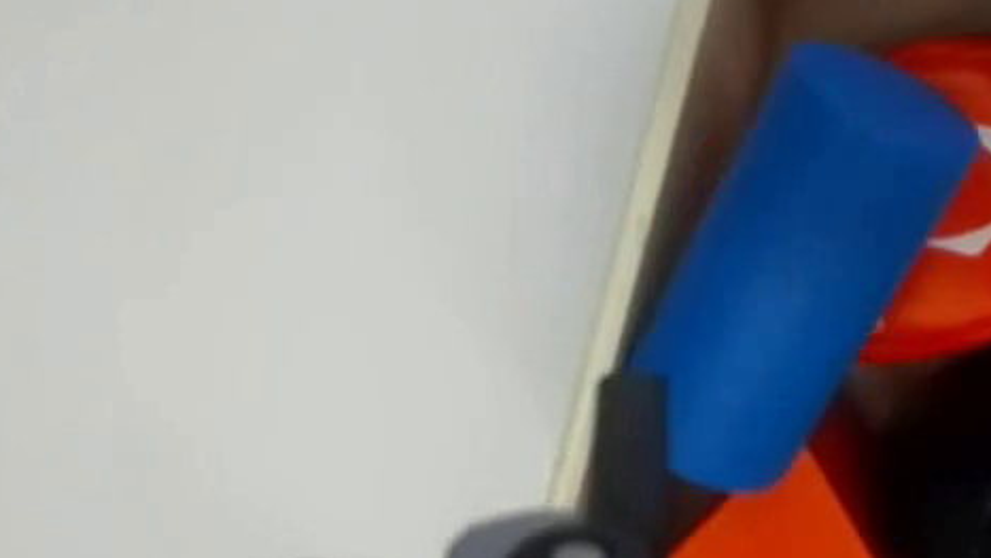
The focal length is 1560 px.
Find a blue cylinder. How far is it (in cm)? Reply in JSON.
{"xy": [858, 151], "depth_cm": 20.3}
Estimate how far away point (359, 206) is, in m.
0.31
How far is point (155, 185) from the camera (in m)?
0.32
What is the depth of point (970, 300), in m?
0.23
